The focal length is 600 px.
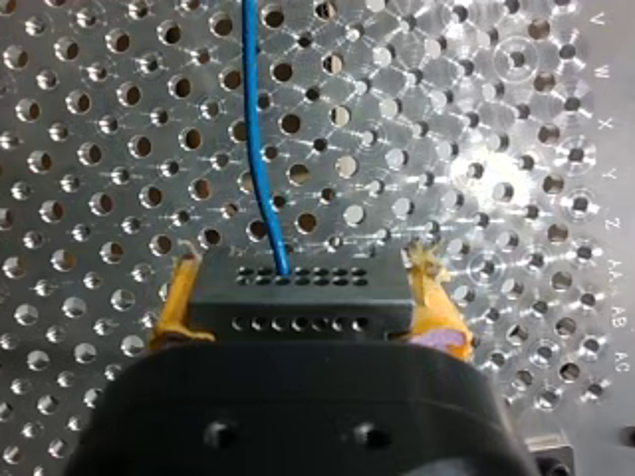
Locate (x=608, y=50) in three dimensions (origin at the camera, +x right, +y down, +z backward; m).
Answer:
(0.115, -0.074, -0.242)

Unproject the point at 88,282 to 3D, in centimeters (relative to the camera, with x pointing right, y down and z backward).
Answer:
(-9.5, 1.9, -24.6)

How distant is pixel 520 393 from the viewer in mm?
259

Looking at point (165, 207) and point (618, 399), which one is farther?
point (618, 399)

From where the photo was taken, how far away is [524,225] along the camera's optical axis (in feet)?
0.82

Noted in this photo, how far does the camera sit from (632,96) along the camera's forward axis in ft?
0.81

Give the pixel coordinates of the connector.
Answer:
(298, 306)

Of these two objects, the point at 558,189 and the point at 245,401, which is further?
the point at 558,189

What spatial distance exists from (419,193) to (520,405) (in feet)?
0.34

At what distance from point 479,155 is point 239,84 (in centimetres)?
10.1

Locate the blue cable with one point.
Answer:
(254,149)

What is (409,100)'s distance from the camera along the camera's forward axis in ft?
0.79

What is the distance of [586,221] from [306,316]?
183 millimetres

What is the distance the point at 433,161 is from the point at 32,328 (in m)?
0.18

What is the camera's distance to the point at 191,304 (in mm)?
108

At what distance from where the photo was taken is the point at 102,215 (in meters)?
0.24

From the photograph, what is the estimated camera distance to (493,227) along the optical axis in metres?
0.25

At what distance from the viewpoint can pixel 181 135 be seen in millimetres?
240

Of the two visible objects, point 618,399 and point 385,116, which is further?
point 618,399
